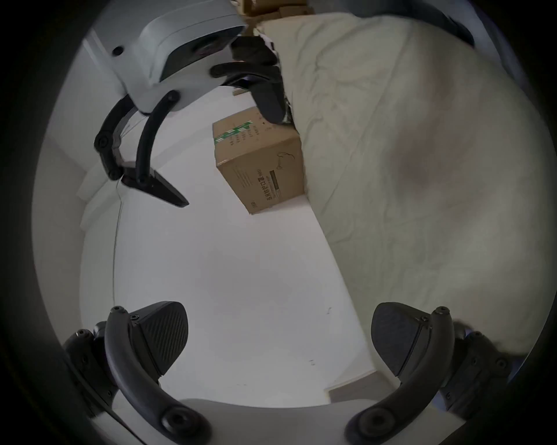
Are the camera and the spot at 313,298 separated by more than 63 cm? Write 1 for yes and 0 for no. 1
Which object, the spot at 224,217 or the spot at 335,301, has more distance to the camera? The spot at 224,217
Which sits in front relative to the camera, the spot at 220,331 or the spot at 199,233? The spot at 220,331
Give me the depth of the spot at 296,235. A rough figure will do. 127 cm
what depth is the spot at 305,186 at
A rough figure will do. 116 cm
